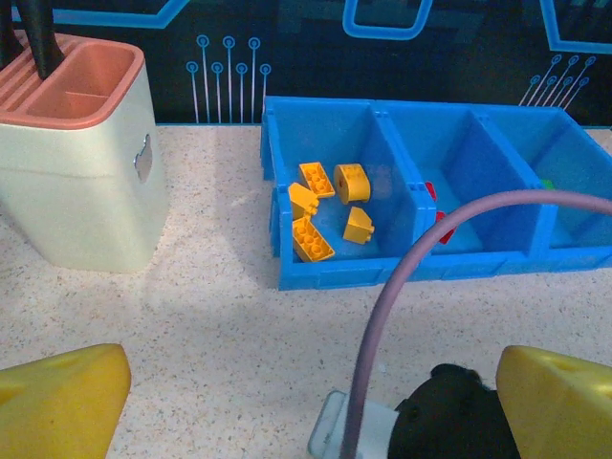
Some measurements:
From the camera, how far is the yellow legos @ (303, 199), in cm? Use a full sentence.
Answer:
From the viewpoint of this photo, the yellow legos @ (303, 199) is 47.8cm away.
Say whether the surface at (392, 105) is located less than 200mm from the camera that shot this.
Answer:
No.
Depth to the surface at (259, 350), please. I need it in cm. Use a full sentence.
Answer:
Seen from the camera, the surface at (259, 350) lies at a depth of 38.0cm.
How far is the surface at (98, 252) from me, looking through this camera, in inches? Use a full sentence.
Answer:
Seen from the camera, the surface at (98, 252) lies at a depth of 15.1in.
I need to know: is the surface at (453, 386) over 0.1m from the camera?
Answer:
Yes.
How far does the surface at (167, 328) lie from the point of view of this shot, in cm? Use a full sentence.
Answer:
The distance between the lens and the surface at (167, 328) is 38.2cm.
